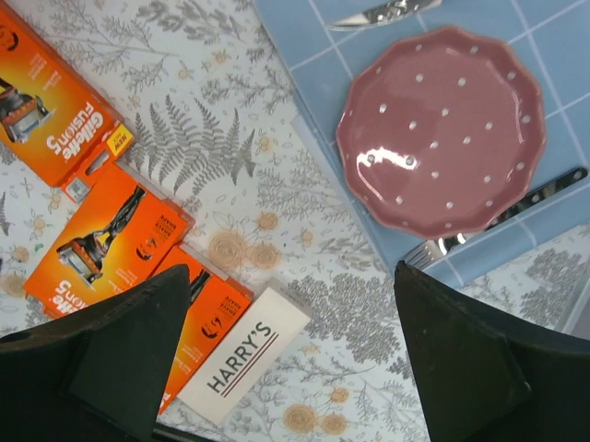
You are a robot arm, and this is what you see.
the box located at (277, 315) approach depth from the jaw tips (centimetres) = 8.7
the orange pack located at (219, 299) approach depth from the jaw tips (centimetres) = 10.3
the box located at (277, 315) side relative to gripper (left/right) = left
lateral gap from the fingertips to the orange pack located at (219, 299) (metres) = left: 0.078
